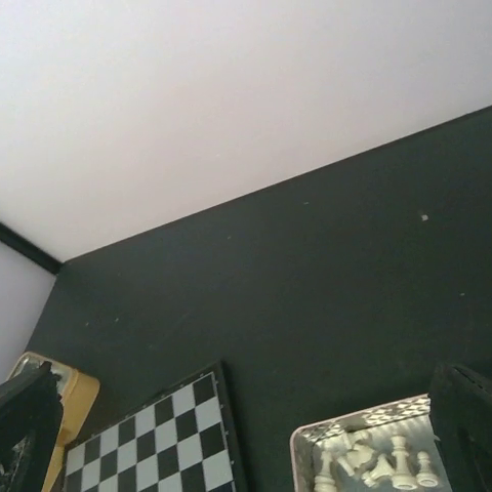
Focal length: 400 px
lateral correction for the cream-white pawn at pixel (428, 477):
right
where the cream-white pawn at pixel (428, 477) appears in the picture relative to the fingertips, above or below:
below
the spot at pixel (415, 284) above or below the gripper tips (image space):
above
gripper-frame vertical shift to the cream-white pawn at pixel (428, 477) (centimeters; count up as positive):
-24.1
